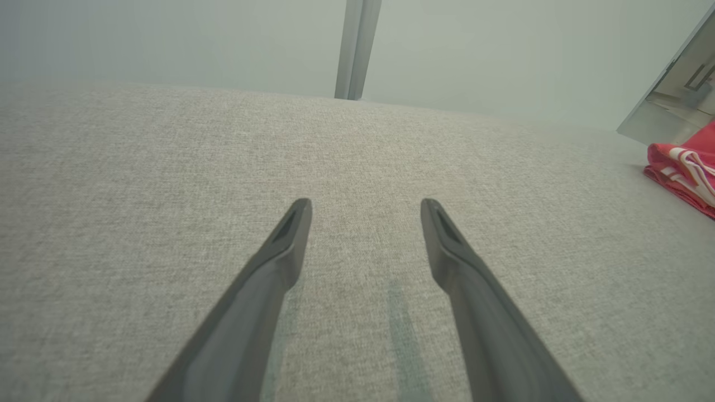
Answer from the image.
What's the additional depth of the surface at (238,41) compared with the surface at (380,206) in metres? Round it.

approx. 0.34 metres

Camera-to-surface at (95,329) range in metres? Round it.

approx. 0.09 metres

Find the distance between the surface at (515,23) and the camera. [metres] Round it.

approx. 0.62 metres

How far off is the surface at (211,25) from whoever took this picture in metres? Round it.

approx. 0.49 metres

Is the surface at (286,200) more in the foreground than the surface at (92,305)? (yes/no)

no

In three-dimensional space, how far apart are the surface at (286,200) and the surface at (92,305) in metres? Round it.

approx. 0.09 metres

